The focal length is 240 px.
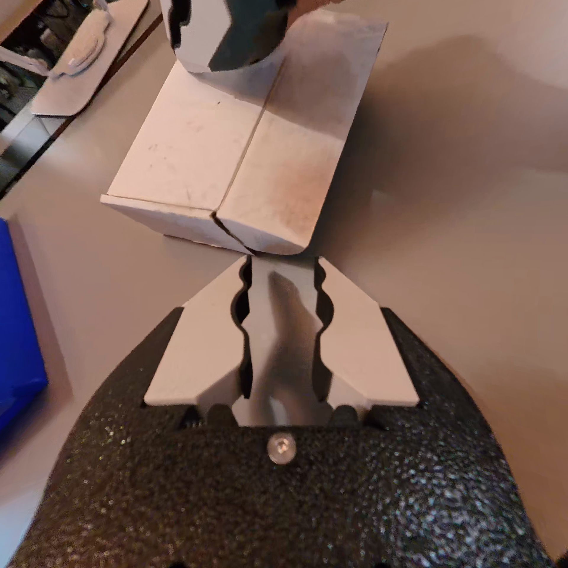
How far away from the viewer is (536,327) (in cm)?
11.4

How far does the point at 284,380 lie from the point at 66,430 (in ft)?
0.616

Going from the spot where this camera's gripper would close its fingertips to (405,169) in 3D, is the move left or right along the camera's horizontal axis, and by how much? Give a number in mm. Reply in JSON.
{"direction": "right", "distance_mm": 80}

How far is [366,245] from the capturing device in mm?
152

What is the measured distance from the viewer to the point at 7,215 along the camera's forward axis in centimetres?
32.4

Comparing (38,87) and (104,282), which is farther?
(38,87)

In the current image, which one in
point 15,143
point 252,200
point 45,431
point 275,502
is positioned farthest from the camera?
point 15,143

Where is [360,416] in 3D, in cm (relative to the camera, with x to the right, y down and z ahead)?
(2.1, 3.6, 6.5)

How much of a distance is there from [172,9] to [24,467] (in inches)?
13.37

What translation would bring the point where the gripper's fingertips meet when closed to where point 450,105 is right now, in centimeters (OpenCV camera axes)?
(11.1, -10.4, 0.5)

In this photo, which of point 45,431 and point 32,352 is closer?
point 45,431

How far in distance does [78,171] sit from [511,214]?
1.392ft

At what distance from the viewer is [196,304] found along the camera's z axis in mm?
96

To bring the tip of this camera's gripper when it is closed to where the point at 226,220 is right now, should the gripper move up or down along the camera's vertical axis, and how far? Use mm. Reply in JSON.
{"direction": "up", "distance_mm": 19}

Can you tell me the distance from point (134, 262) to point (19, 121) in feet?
1.442

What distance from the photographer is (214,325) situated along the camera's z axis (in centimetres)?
8.6

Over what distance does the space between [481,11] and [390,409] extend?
0.273m

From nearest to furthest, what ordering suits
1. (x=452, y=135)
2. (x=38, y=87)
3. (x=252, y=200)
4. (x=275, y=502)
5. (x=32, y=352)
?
(x=275, y=502) → (x=252, y=200) → (x=452, y=135) → (x=32, y=352) → (x=38, y=87)

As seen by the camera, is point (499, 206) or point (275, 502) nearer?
point (275, 502)

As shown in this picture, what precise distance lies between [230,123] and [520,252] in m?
0.175

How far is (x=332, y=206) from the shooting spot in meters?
0.168

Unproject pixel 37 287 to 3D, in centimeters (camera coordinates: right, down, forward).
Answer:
(-26.5, 0.4, 25.6)

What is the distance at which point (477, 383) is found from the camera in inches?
4.55

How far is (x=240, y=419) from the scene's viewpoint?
0.486 ft

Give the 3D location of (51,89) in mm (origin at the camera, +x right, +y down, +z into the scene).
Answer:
(-374, -312, 383)

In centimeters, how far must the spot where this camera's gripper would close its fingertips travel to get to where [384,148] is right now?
10.7

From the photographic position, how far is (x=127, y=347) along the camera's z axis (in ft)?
0.633
